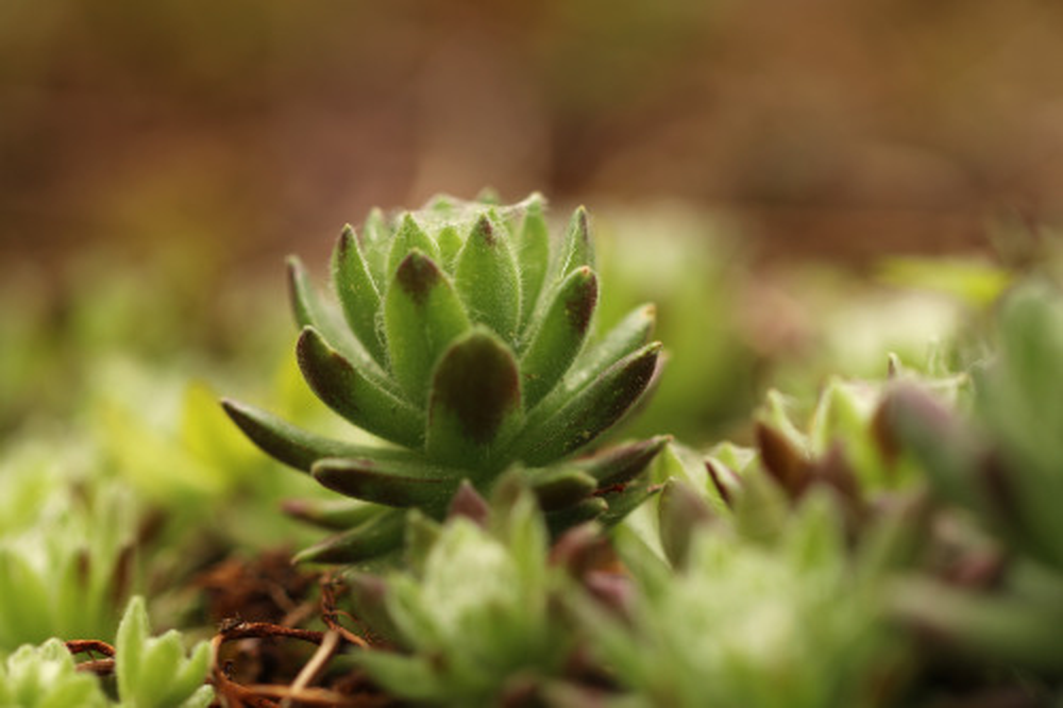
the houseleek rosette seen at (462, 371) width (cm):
3.3
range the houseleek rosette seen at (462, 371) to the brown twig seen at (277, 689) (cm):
2.9
